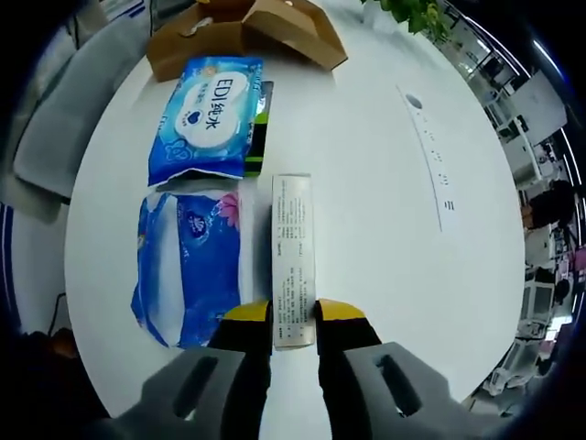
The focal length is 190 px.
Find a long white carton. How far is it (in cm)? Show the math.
Pixel: (293, 252)
Endpoints: (272, 262), (314, 262)
Span in the image = 314 − 272 = 42 px
Physical span ≈ 2.7 cm
Depth = focal length × physical span / span in the image = 190 × 2.7 / 42 = 12.2 cm
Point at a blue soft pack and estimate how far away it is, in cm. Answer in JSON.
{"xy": [188, 265], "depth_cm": 11.0}
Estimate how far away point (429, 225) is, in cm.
21.1
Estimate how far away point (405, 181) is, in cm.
22.0
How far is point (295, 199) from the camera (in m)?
0.130
